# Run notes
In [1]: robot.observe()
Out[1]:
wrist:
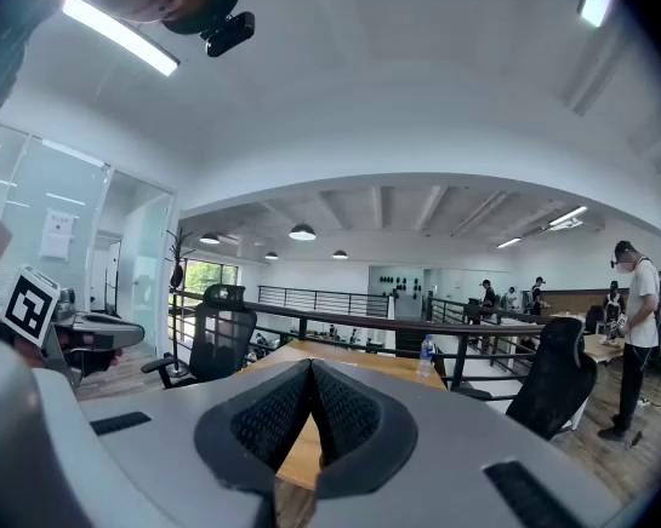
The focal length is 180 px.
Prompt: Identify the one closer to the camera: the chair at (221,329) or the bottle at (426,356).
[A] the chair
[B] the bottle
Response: B

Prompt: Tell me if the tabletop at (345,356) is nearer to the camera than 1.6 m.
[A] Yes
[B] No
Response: A

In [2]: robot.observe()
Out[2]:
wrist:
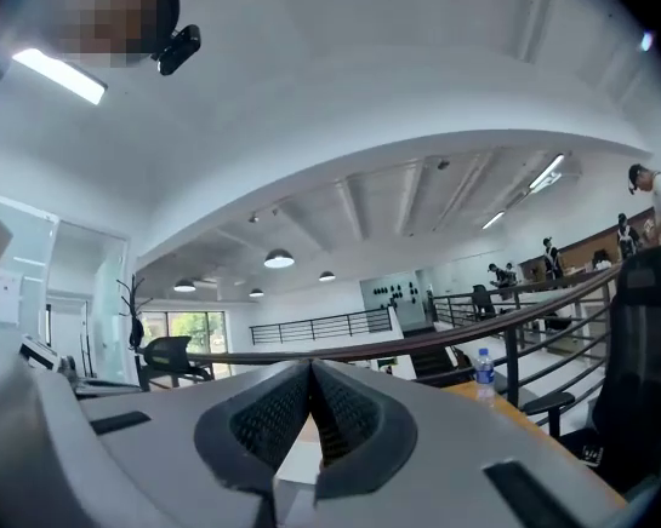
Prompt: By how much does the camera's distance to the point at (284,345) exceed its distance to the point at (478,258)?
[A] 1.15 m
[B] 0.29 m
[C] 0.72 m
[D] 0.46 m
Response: A

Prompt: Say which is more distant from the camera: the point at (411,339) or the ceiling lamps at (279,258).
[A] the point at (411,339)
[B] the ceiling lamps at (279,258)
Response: B

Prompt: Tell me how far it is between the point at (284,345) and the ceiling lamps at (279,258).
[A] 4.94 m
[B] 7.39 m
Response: A

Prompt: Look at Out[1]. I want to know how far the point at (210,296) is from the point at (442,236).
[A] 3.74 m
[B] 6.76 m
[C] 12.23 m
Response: B

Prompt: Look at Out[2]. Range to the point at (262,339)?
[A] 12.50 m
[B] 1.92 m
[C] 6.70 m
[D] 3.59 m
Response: C

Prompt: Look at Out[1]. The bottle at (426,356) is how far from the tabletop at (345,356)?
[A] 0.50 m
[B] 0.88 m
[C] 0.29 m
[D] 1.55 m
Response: A

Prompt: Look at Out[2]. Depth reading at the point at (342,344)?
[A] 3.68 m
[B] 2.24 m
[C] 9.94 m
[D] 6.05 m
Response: D

